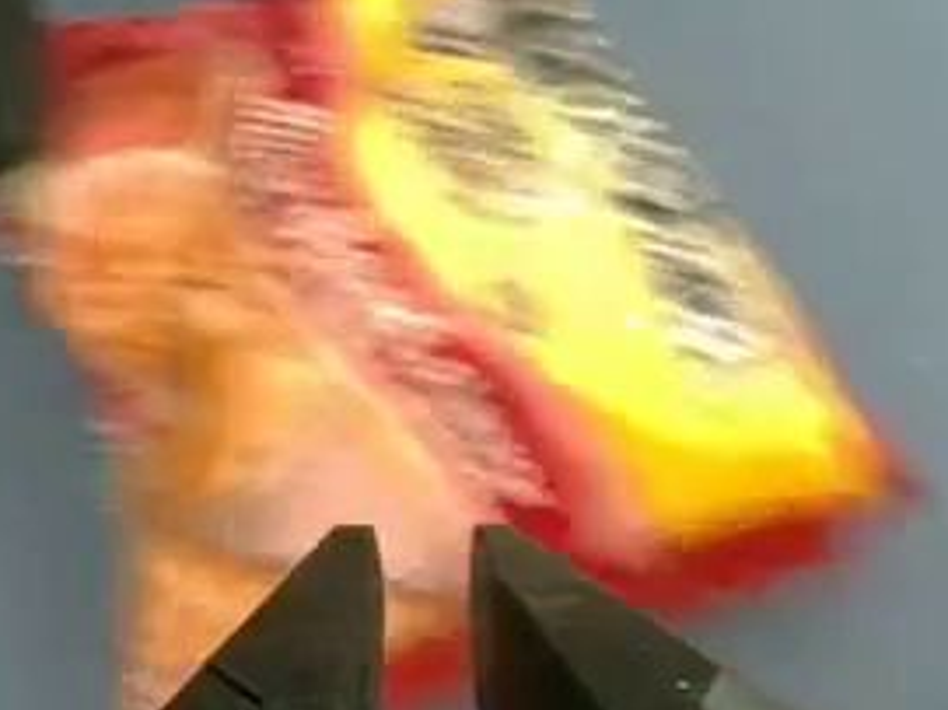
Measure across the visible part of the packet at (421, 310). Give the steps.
True span ~ 10.1 cm
Edges: (98, 409), (731, 217)
Apparent span = sqrt((731 - 98)**2 + (409 - 217)**2) = 661 px
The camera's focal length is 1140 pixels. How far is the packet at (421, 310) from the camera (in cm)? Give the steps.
Distance = focal length * true span / apparent span = 1140 * 10.1 / 661 = 17.4 cm
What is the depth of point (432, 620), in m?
0.155
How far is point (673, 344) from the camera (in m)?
0.163
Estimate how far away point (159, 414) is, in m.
0.174
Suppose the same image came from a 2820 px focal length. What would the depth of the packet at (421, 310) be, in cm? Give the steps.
Distance = focal length * true span / apparent span = 2820 * 10.1 / 661 = 43.1 cm
